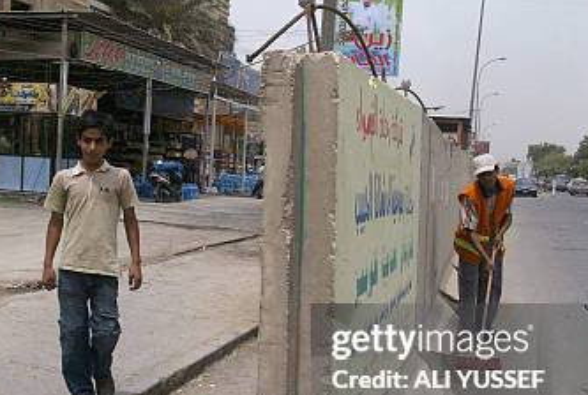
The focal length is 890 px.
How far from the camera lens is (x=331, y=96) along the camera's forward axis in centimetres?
354

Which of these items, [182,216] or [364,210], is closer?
[364,210]

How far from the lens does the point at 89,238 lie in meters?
4.84

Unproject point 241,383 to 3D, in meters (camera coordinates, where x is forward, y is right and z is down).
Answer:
(6.58, -0.39, 1.39)

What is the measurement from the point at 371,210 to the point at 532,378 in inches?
130

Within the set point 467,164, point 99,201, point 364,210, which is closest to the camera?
point 364,210

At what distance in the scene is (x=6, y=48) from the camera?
2184 cm

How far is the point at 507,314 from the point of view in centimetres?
921

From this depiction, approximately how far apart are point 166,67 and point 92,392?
21258 mm

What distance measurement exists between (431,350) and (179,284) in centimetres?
402

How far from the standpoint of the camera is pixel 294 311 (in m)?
3.53

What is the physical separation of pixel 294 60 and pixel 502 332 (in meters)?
5.24

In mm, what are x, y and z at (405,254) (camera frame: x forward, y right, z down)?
(5752, 704, 367)

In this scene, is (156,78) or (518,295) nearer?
(518,295)

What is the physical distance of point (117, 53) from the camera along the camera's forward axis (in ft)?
74.0

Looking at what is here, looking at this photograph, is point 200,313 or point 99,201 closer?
point 99,201

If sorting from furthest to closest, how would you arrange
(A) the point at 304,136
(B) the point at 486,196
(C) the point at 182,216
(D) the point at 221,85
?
(D) the point at 221,85
(C) the point at 182,216
(B) the point at 486,196
(A) the point at 304,136

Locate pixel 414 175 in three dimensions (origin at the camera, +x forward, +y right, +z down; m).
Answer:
(6.16, 0.81, -0.15)

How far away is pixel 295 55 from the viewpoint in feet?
11.4

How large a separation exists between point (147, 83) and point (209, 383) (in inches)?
767

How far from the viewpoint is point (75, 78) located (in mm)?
26484

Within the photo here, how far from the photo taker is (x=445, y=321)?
28.0 feet

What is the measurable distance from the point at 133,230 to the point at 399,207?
1.59 metres
